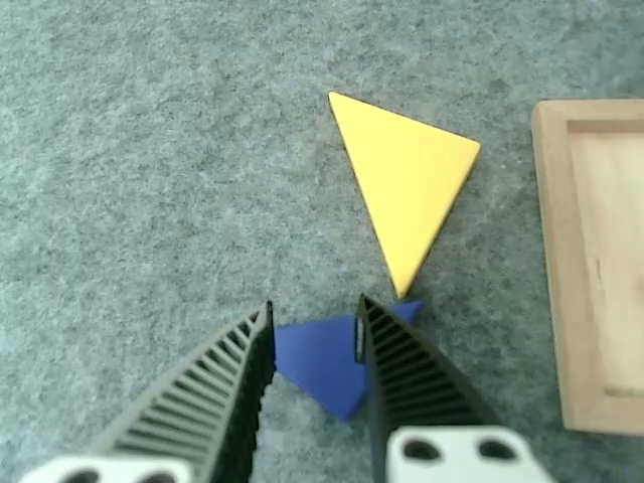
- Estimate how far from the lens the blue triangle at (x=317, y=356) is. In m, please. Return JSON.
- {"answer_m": 0.141}
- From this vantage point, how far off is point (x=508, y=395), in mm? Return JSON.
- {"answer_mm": 142}
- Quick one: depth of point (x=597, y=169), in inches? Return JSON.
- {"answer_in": 6.3}
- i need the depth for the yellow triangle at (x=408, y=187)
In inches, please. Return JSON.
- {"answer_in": 6.4}
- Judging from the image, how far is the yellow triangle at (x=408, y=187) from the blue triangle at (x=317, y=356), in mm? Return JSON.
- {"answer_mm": 67}
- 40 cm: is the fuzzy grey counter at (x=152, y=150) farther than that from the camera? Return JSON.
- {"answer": false}
